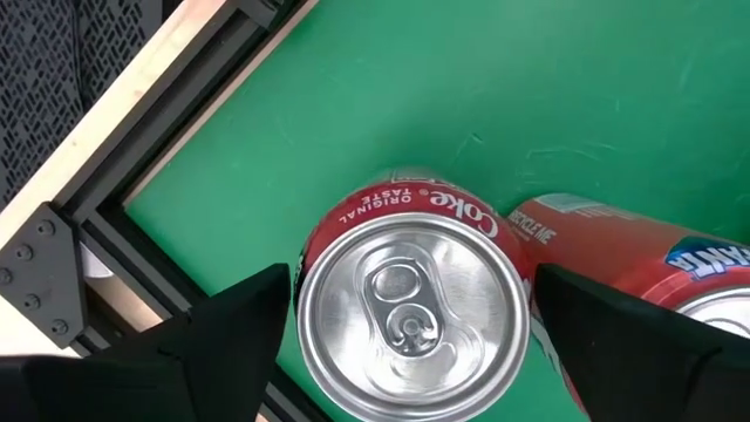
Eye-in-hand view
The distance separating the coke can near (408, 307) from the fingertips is 2cm.
